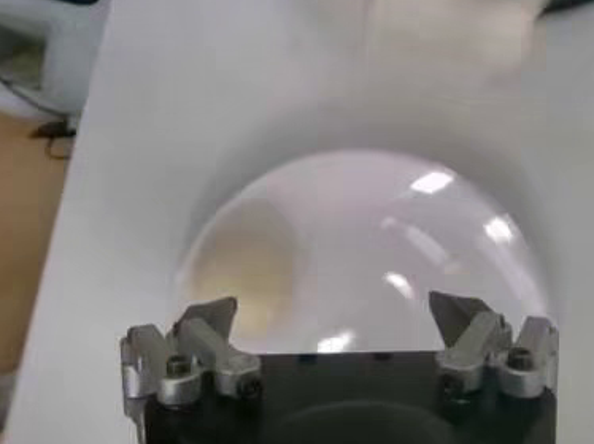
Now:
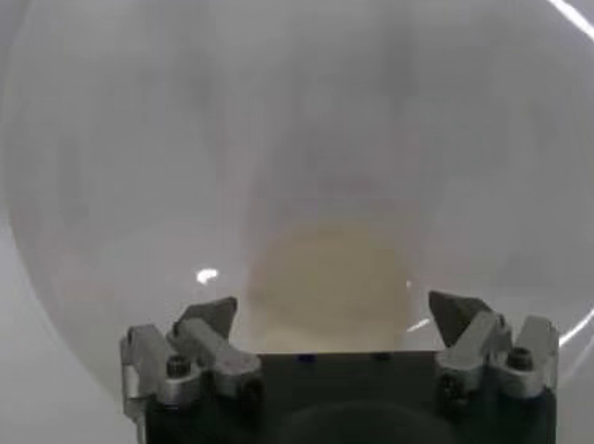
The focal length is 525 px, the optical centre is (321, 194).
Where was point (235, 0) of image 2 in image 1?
[321, 239]
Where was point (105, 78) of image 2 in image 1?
[237, 269]
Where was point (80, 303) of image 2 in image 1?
hidden
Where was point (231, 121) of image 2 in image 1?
[300, 305]
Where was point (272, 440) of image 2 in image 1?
on the gripper
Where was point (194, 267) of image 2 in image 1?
hidden
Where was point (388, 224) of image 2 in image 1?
hidden
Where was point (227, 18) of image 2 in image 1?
[314, 247]
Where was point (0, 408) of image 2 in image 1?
[121, 438]
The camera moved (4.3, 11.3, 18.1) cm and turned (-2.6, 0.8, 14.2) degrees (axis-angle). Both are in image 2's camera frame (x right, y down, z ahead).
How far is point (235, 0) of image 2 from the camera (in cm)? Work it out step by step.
In image 1: (321, 239)
Lens distortion: small
Without the rotation = (321, 239) rotated by (2.6, -0.8, -14.2) degrees = (322, 215)
Disparity in y = 215 − 0 = 215 px
Pixels from centre = 215 − 194 = 21 px
Depth = (focal length × move down − pixels from centre × move ahead) / disparity = (525 × 11.3 − 21 × 18.1) / 215 = (5932.5 − 380.1) / 215 = 5552.4 / 215 = 25.8 cm
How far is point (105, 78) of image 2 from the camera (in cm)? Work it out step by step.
In image 1: (237, 269)
Lens distortion: small
Without the rotation = (237, 269) rotated by (2.6, -0.8, -14.2) degrees = (248, 264)
Disparity in y = 264 − 78 = 186 px
Pixels from centre = 264 − 194 = 70 px
Depth = (focal length × move down − pixels from centre × move ahead) / disparity = (525 × 11.3 − 70 × 18.1) / 186 = (5932.5 − 1267) / 186 = 4665.5 / 186 = 25.1 cm
